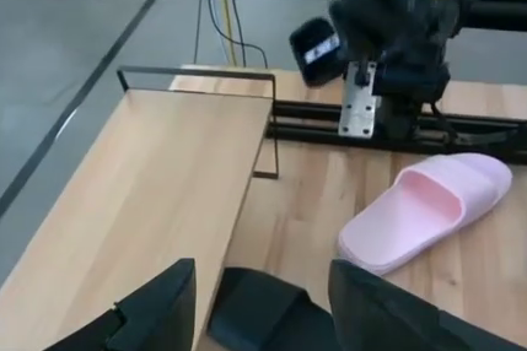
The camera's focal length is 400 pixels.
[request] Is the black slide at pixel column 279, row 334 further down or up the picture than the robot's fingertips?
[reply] down
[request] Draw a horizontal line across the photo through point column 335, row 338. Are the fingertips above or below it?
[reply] above
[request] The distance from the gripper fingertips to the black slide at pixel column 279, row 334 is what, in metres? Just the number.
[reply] 0.327
